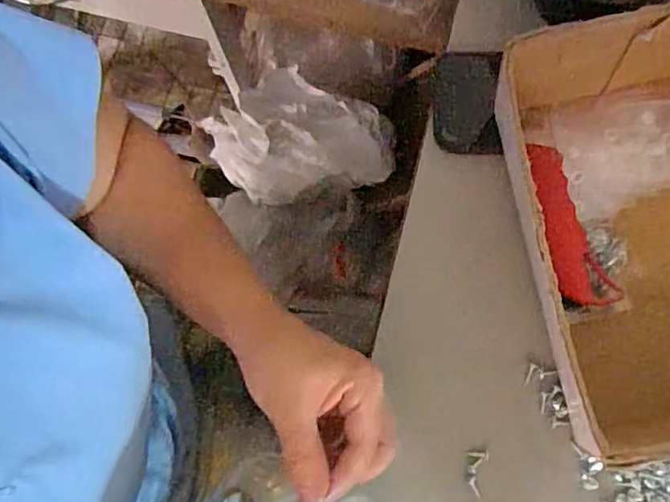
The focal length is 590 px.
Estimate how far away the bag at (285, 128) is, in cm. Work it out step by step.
Edges: (198, 125), (391, 125)
Actual size ≈ 25.8 cm
Size in the image = 391 − 198 = 193 px
Depth = focal length × actual size / size in the image = 590 × 25.8 / 193 = 78.9 cm
